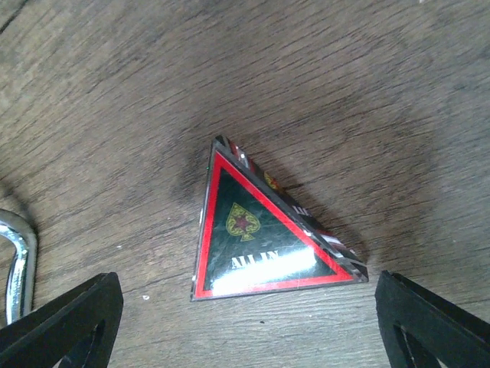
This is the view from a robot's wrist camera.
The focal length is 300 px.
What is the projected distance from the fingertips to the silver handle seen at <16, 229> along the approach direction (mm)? The silver handle seen at <16, 229> is 42 mm ahead.
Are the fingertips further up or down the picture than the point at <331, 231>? In the picture, the fingertips appear further down.
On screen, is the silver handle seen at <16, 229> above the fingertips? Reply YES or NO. YES.
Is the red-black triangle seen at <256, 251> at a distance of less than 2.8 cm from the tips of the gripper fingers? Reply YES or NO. YES.
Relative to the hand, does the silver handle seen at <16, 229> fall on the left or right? Should be left.
